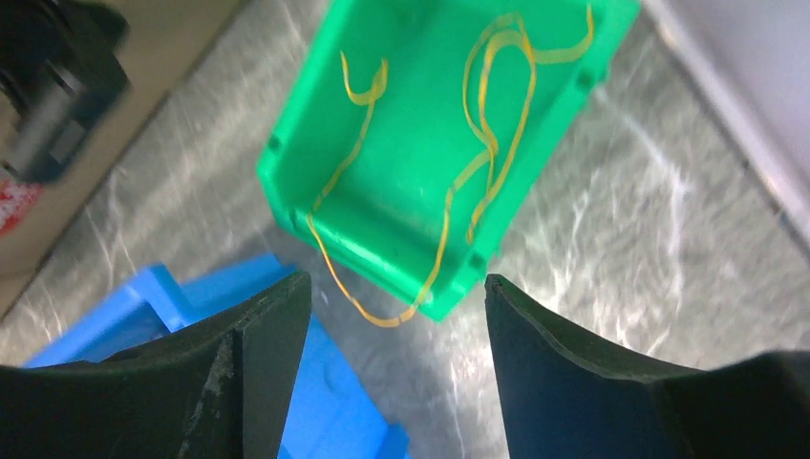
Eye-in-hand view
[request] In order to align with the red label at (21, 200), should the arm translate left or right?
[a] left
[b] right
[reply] [a] left
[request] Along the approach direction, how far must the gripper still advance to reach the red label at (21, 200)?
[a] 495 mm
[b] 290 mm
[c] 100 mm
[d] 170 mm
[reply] [c] 100 mm
